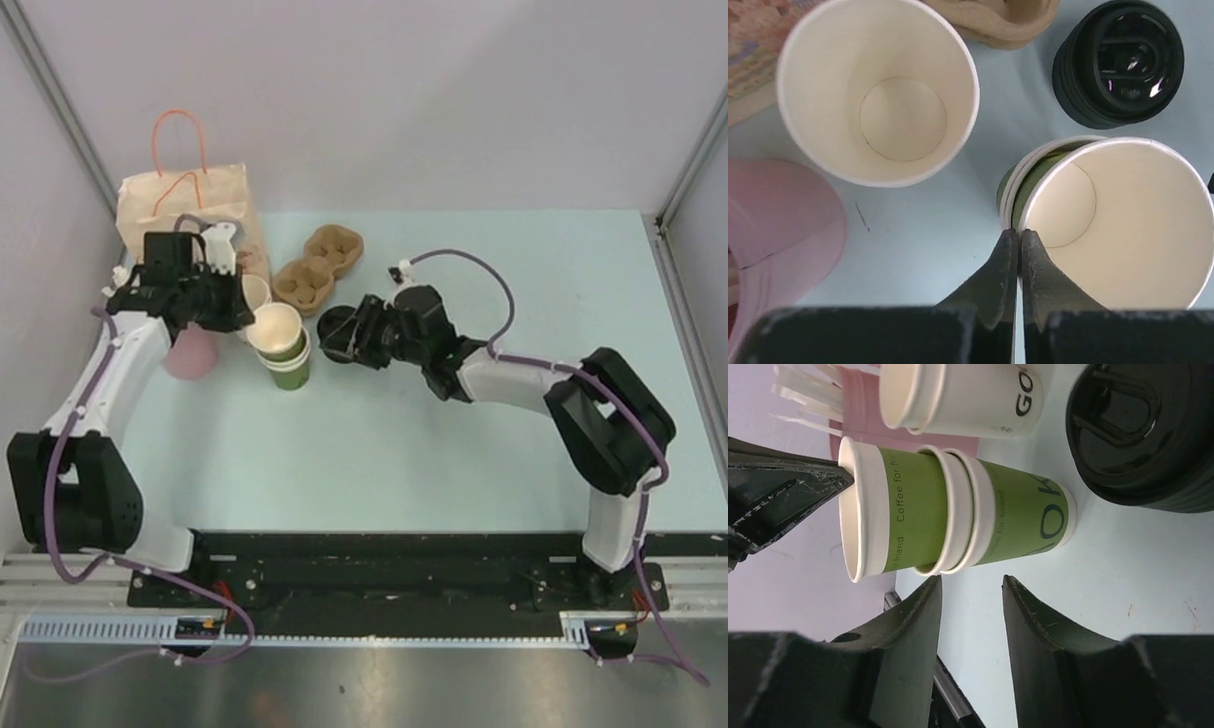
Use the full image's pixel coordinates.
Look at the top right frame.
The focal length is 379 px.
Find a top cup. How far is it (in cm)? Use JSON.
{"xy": [1129, 215], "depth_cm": 20.4}
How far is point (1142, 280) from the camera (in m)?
0.185
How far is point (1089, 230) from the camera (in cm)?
22.6
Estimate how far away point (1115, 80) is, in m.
0.263
